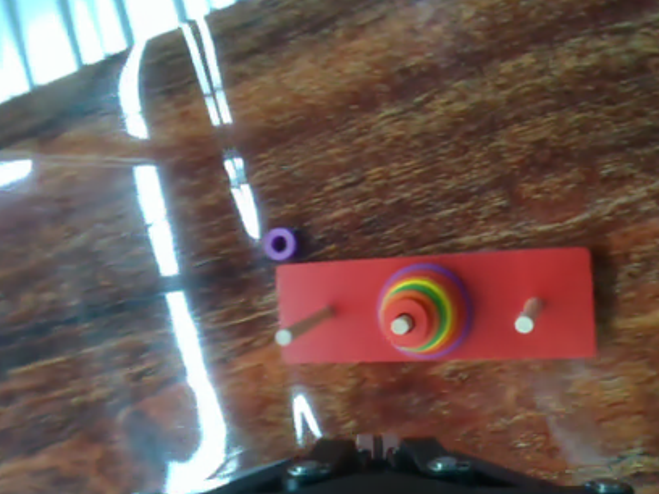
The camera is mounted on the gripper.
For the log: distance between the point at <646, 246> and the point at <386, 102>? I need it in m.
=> 0.157 meters
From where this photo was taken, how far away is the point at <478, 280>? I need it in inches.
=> 14.9 inches
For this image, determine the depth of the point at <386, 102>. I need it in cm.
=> 40.0 centimeters
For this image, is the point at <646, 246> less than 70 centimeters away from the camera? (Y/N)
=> Y
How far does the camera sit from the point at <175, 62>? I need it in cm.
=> 44.6 centimeters
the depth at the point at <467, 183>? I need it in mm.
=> 387 millimeters
